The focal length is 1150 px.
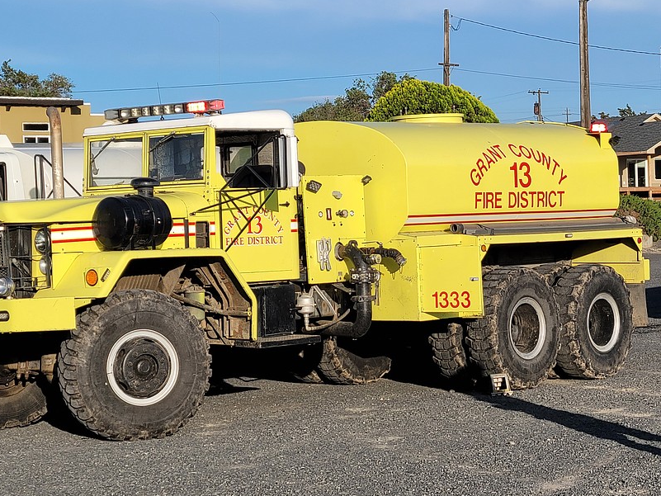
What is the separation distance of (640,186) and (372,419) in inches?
2111

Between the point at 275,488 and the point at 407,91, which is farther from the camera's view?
the point at 407,91

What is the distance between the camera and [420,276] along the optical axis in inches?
425

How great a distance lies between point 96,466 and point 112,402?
0.81 m

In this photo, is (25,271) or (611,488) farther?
(25,271)

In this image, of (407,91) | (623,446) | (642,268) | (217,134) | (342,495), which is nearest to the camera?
(342,495)

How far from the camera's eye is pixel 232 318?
9.99 m

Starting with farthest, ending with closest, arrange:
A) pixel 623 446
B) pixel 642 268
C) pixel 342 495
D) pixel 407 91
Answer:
pixel 407 91, pixel 642 268, pixel 623 446, pixel 342 495

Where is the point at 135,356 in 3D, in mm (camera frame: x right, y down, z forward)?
(-1497, 838, 8884)

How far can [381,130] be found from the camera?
1124 centimetres

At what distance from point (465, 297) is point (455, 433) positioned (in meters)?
2.04

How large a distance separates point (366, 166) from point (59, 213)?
10.8 ft

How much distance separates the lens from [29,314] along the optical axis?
8.48 metres

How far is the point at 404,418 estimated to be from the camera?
9.80 m

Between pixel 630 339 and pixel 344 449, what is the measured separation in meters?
5.20

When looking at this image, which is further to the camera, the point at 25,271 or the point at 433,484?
the point at 25,271

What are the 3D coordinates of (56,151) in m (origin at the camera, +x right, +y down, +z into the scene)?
(-2.70, -0.95, 11.43)

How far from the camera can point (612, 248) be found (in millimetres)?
13168

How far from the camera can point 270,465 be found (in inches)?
312

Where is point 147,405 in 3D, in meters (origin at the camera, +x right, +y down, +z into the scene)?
(-1.41, 1.22, 8.92)

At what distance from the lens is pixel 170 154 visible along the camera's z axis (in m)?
10.3

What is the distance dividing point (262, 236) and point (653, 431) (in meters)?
3.73

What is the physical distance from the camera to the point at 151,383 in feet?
29.4
